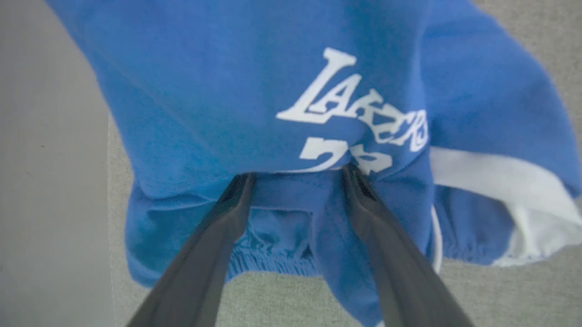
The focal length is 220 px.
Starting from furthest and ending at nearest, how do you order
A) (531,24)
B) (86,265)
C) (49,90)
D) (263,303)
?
(86,265)
(49,90)
(263,303)
(531,24)

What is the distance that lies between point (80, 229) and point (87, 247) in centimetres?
5.7

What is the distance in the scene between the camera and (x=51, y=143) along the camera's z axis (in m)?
0.577

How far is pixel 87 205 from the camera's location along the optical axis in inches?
22.99

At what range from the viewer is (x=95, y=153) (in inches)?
22.19

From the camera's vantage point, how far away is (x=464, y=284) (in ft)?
0.332

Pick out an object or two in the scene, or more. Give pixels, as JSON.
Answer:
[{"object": "bunched garment", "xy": [218, 91]}]

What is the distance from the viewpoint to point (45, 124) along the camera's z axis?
572mm

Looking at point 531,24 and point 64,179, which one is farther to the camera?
point 64,179

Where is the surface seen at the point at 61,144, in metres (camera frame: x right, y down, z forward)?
(-0.618, -0.027, 0.573)

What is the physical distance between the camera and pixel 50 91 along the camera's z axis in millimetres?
559

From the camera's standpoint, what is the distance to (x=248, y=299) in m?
0.127

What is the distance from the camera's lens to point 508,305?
10.3 centimetres

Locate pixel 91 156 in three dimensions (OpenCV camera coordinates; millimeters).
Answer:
(-522, 6, 566)

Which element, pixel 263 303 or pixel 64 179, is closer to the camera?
pixel 263 303

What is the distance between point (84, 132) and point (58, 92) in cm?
12.9

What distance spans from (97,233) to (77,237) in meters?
0.075

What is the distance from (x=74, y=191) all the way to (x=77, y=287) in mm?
309
